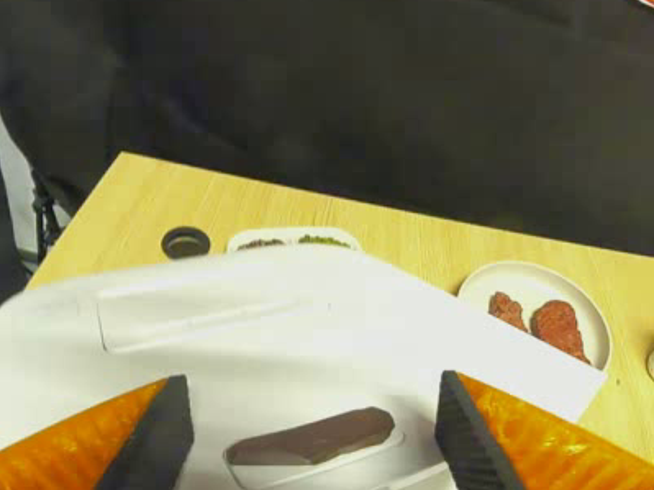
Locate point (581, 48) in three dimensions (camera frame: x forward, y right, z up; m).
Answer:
(0.493, 0.285, 0.237)

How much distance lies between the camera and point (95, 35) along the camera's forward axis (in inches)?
24.91

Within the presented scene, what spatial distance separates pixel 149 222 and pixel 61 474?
500 mm

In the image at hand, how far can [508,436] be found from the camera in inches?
4.86

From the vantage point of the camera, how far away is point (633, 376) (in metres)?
0.44

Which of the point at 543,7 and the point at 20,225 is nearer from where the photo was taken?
the point at 543,7

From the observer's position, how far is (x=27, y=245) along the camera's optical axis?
3.500 feet

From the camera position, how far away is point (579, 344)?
457 mm

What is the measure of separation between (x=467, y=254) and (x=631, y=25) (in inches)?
13.77

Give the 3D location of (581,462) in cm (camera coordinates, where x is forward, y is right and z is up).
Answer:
(10.4, 5.9, -6.1)

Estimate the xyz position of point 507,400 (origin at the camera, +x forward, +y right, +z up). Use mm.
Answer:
(143, 53, -54)

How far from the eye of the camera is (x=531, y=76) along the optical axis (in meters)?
0.54

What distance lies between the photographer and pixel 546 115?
0.57m

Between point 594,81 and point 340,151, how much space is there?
34.1 centimetres

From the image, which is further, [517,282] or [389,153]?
[389,153]

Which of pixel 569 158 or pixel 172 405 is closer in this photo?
pixel 172 405

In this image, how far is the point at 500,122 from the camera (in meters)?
0.59

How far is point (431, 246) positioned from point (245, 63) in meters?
0.34

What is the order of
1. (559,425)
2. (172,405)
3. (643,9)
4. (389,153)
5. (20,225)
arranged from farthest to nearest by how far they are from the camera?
1. (20,225)
2. (389,153)
3. (643,9)
4. (172,405)
5. (559,425)

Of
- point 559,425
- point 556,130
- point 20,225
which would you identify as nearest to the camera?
point 559,425

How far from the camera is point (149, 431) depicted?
0.411 feet

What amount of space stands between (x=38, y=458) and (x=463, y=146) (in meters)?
0.61

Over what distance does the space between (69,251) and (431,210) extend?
48.0cm
